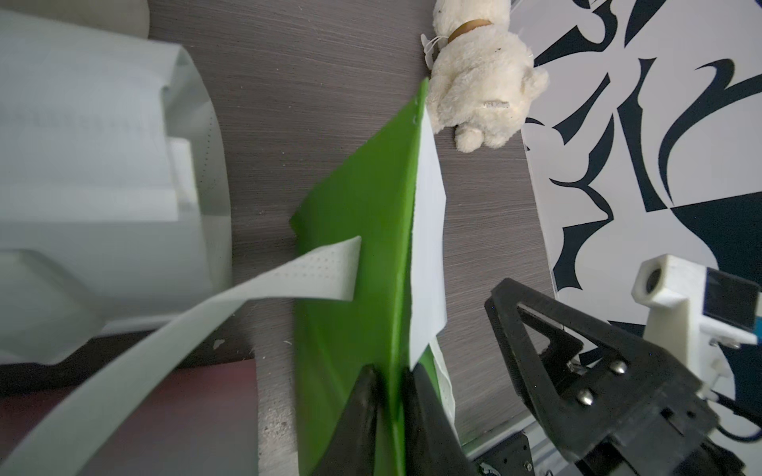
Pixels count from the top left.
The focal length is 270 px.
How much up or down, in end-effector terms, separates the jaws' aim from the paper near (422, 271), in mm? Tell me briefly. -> Target offset 29 millimeters up.
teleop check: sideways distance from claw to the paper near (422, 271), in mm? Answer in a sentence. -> It's 13 millimeters right.
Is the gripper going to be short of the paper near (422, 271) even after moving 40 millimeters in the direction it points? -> no
